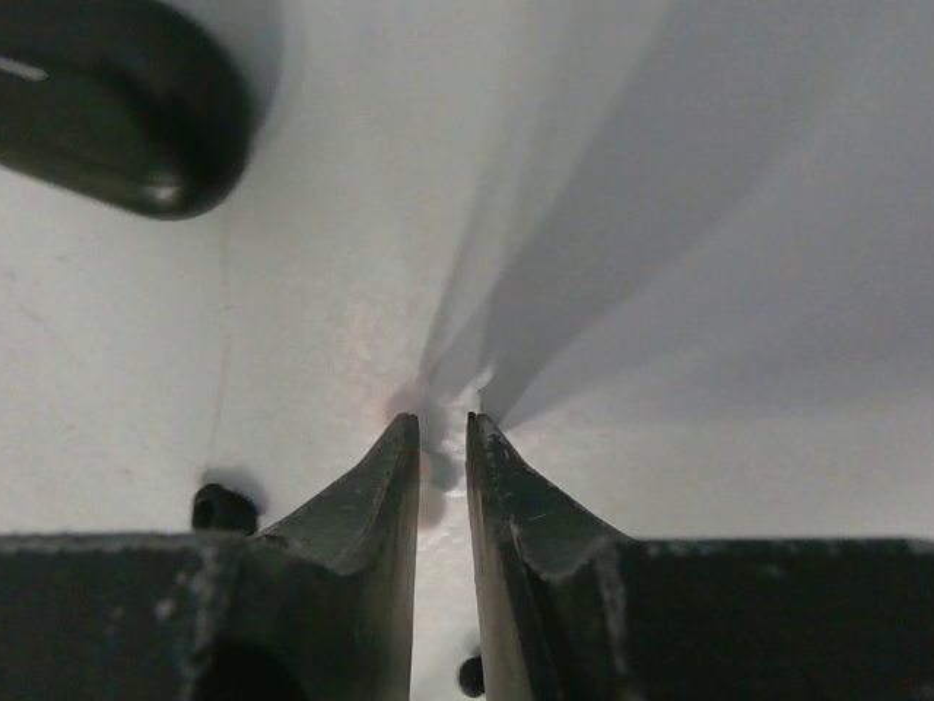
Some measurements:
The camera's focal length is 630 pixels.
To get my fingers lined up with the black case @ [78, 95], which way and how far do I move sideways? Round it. left by 6cm
